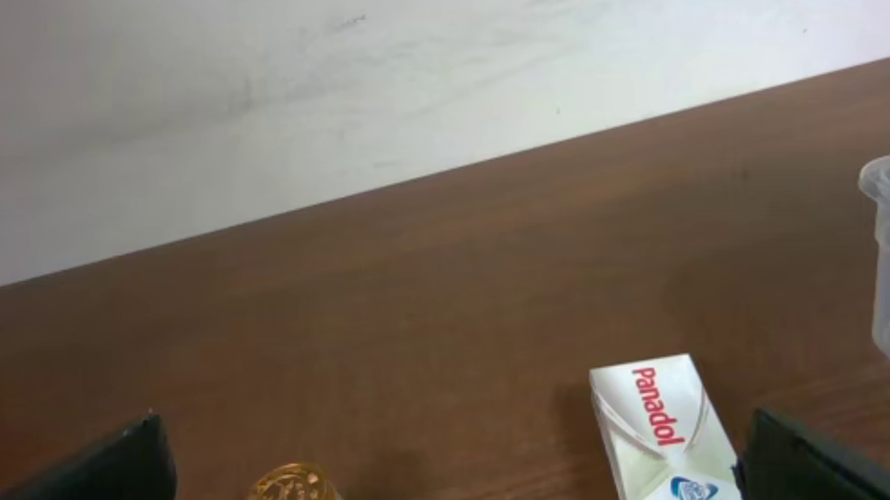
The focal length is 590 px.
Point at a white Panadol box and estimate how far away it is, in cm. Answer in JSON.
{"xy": [667, 444], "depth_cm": 25.2}
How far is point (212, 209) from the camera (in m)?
0.642
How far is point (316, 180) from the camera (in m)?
0.636
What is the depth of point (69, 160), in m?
0.603
